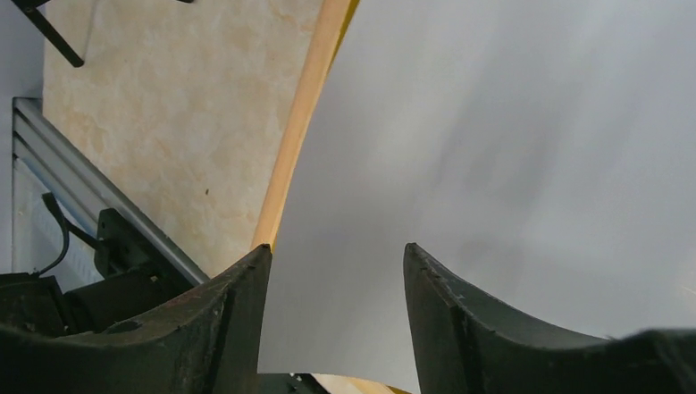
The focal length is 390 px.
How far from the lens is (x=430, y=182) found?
17.9 cm

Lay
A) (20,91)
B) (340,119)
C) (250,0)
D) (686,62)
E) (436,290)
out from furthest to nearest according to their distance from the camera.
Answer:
(20,91) → (250,0) → (340,119) → (686,62) → (436,290)

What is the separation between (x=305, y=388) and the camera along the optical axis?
250 mm

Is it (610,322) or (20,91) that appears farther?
(20,91)

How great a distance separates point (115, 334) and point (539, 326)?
0.079 meters

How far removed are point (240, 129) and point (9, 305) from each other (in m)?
0.165

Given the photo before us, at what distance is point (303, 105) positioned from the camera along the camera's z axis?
0.191 metres

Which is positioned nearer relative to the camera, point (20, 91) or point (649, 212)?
point (649, 212)

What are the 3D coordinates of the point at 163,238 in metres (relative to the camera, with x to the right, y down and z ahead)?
(-0.150, 0.034, 0.313)

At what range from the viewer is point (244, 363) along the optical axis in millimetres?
105

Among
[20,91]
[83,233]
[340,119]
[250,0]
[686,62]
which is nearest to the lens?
[686,62]

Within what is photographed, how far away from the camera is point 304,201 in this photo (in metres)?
0.215

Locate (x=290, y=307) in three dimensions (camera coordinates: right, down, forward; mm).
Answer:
(-34, 65, 227)

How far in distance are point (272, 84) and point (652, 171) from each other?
185 mm

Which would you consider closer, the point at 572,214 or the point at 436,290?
the point at 436,290

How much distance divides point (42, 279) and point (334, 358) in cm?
19.7

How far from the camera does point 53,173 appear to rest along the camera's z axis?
0.408m

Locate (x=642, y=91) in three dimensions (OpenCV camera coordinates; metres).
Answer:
(0.103, -0.037, 0.133)

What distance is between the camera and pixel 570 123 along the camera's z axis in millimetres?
146

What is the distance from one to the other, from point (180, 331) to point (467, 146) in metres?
0.135

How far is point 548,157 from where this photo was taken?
151 mm

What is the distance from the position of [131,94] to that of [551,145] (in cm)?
30.2

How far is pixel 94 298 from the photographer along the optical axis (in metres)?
0.268
